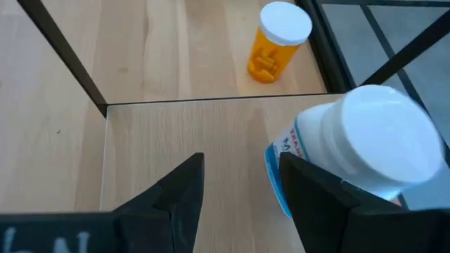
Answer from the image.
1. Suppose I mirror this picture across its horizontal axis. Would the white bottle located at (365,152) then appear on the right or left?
right
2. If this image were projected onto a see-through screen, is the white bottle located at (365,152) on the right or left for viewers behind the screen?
left
